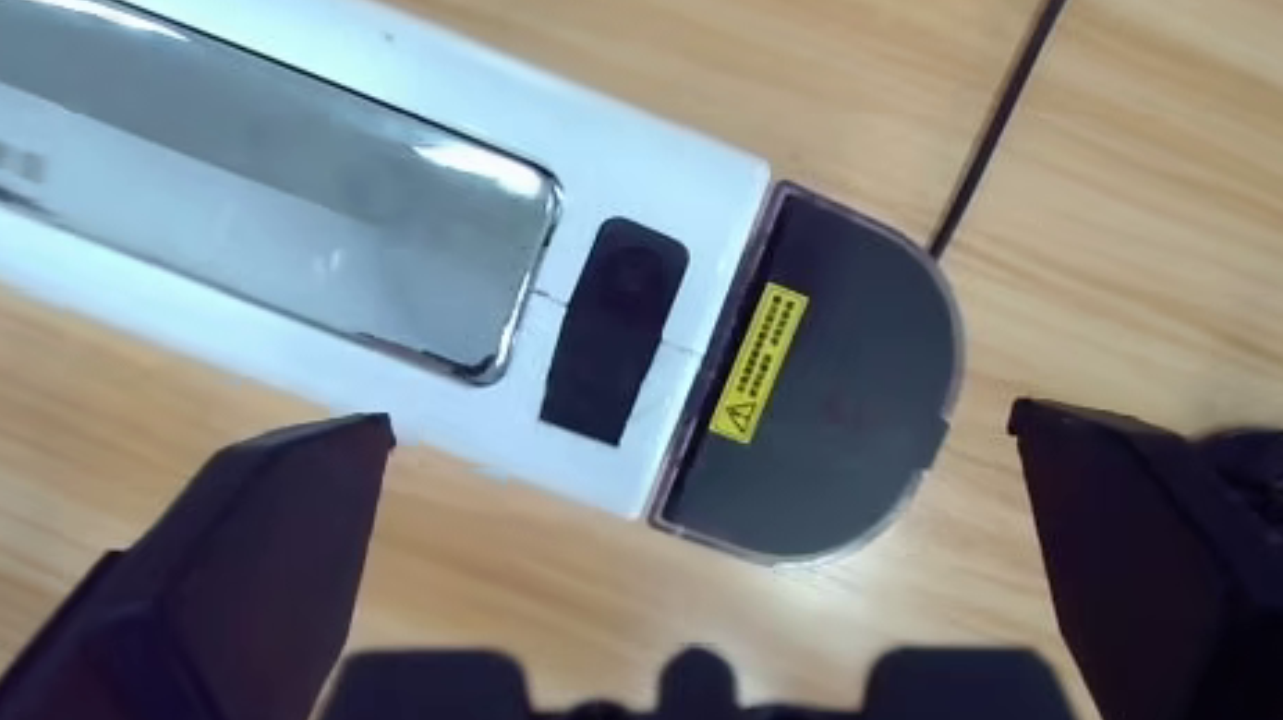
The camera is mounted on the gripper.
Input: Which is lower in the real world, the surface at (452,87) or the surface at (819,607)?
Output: The surface at (819,607).
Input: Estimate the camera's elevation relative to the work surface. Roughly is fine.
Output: 0.40 metres.
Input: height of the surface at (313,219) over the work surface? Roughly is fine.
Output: 0.22 metres.
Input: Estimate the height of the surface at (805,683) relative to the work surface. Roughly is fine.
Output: 0.00 metres.
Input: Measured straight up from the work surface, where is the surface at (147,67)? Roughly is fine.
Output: 0.22 metres.
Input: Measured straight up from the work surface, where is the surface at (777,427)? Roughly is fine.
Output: 0.17 metres.
